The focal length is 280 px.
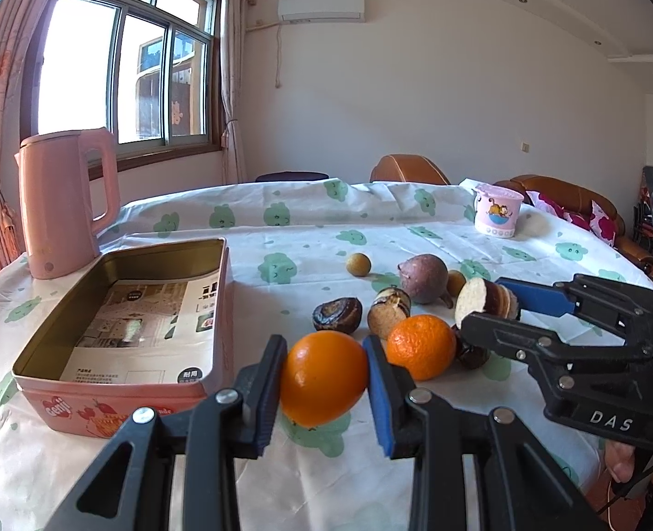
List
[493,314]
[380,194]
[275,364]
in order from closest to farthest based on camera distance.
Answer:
1. [275,364]
2. [493,314]
3. [380,194]

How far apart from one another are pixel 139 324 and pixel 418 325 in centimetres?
23.0

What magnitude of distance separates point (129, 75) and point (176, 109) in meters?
0.568

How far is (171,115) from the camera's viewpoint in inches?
59.20

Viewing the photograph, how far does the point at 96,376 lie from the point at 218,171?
2.351 metres

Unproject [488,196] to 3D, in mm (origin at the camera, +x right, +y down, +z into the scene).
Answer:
(294, -128, 443)

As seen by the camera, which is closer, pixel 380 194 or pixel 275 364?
pixel 275 364

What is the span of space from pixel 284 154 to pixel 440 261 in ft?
8.219

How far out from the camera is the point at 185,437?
6.2 cm

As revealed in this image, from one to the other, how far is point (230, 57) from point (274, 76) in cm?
51.4

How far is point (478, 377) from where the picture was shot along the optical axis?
16.8cm

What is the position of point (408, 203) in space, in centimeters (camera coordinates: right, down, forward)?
(15.5, -11.8, 51.1)

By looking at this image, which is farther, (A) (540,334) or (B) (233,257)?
(B) (233,257)

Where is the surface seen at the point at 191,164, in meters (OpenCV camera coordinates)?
(-0.968, -0.735, 1.779)

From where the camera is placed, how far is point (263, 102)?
7.467 feet

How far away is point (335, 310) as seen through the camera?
20.8 centimetres

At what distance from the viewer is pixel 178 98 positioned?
1.618 meters

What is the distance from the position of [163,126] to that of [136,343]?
1876 millimetres

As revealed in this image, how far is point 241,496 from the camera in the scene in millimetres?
96

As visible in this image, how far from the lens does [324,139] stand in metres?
2.406

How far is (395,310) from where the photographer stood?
20.2cm

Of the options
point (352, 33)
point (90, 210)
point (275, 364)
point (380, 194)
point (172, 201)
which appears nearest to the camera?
point (275, 364)

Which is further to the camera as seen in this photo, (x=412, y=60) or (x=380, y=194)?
(x=412, y=60)
